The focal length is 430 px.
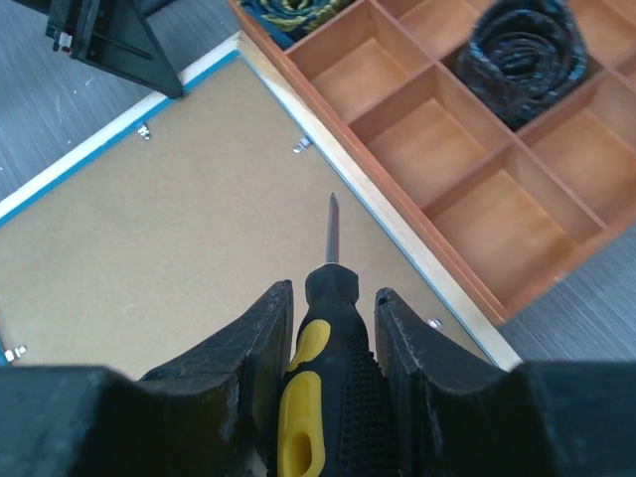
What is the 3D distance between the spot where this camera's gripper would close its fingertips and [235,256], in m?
0.206

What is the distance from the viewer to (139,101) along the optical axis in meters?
0.416

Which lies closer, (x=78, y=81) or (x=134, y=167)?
(x=134, y=167)

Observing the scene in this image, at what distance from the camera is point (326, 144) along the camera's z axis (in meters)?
0.346

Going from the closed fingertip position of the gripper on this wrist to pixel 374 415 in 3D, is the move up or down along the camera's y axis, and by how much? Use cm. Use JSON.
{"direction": "down", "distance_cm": 2.2}

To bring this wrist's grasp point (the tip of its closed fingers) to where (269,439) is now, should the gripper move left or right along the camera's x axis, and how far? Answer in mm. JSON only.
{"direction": "left", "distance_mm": 17}

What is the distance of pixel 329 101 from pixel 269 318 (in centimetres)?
29.5

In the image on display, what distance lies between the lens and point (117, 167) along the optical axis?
1.287 ft

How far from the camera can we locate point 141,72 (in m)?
0.368

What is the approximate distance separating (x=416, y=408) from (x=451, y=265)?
8.71 inches

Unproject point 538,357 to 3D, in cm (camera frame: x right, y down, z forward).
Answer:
(15.2, 8.2, 28.5)

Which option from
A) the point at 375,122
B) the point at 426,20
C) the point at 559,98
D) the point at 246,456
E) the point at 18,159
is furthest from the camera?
the point at 18,159

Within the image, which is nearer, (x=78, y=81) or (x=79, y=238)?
(x=79, y=238)

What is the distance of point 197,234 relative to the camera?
35.6cm

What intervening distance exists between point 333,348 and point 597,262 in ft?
0.878

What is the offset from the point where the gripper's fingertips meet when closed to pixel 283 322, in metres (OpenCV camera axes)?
(-0.016, 0.005, -0.022)

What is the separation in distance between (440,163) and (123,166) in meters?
0.275

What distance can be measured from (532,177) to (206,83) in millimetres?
290

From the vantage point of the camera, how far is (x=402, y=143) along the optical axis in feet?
1.145

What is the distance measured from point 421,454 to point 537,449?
0.124 feet

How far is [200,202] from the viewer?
0.364 metres

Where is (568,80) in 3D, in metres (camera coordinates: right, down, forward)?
(0.167, -0.105, 0.276)

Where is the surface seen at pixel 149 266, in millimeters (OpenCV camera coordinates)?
(-136, 23, 356)

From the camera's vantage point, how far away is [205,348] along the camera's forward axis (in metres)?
0.092

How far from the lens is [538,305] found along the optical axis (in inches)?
11.61

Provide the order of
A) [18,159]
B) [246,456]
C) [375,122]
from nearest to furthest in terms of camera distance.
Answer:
[246,456] → [375,122] → [18,159]

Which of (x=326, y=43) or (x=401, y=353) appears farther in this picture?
(x=326, y=43)
